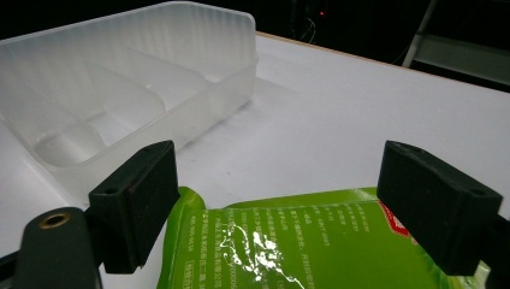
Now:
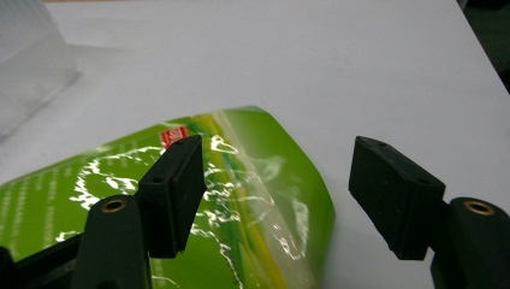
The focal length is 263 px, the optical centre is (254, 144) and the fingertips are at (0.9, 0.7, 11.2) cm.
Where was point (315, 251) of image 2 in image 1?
out of view
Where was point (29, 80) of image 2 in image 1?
[222, 99]
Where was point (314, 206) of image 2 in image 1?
out of view
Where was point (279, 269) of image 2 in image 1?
out of view
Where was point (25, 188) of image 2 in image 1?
[271, 223]
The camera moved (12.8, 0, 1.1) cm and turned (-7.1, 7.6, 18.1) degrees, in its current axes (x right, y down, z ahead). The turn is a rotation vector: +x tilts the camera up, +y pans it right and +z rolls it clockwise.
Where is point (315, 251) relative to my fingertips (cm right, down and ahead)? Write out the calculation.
Same point in image 1: out of view, so can't triangulate
Depth: about 13.7 cm
Right of the camera = (x - centre x) * depth / focal length = (315 - 254) * 13.7 / 263 = 3.2 cm
Down from the camera = (y - centre y) * depth / focal length = (251 - 144) * 13.7 / 263 = 5.6 cm
Offset = (right, down, depth) - fingertips = (3.2, 5.6, 13.7) - (0.9, 0.7, 11.2) = (2.3, 4.9, 2.5) cm
Between the fingers? no
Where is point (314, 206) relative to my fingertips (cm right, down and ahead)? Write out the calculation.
Same point in image 1: out of view, so can't triangulate
Depth: about 14.9 cm
Right of the camera = (x - centre x) * depth / focal length = (314 - 254) * 14.9 / 263 = 3.4 cm
Down from the camera = (y - centre y) * depth / focal length = (206 - 144) * 14.9 / 263 = 3.5 cm
Offset = (right, down, depth) - fingertips = (3.4, 3.5, 14.9) - (0.9, 0.7, 11.2) = (2.5, 2.8, 3.7) cm
Between the fingers? no
